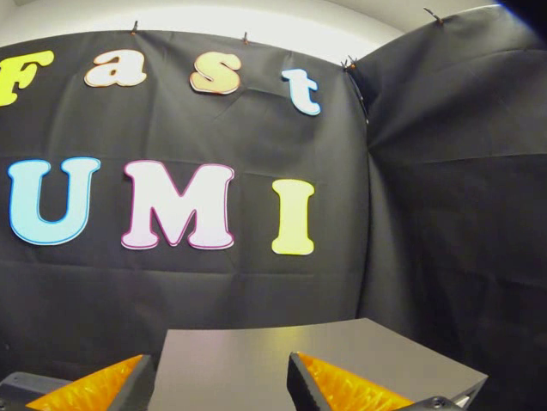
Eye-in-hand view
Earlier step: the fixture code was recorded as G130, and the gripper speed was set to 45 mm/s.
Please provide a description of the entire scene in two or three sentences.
A dark cloth backdrop hangs behind the scene, bearing colourful cut-out letters that read "Fast" above "UMI". In front of it stands a plain grey box-shaped object with a smooth surface. Two gripper fingers with orange inner parts are visible along the bottom edge.
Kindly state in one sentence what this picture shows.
The picture shows a gripper with orange and black fingers facing a grey box-shaped object, with a black backdrop decorated with colourful letters behind it.
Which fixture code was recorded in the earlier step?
Fixture code G130
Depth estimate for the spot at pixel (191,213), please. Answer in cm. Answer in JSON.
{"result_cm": 84.8}
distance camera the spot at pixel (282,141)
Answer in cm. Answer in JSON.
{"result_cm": 105.2}
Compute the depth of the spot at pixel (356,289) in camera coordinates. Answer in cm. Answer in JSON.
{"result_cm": 103.3}
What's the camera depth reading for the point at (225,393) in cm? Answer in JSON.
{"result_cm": 22.3}
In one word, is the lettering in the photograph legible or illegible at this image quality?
Legible
